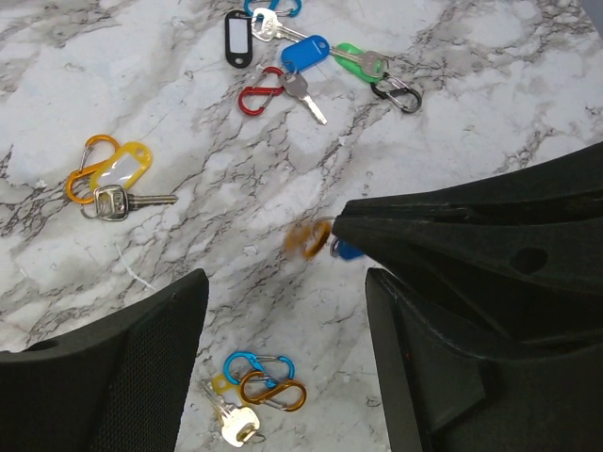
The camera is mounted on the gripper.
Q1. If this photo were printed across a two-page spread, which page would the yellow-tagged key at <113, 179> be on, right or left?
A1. left

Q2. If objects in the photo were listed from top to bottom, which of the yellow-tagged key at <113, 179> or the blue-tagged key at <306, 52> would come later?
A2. the yellow-tagged key

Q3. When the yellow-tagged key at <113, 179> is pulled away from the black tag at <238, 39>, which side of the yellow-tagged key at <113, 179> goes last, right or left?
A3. right

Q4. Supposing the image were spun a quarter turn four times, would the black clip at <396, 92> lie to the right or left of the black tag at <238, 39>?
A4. right

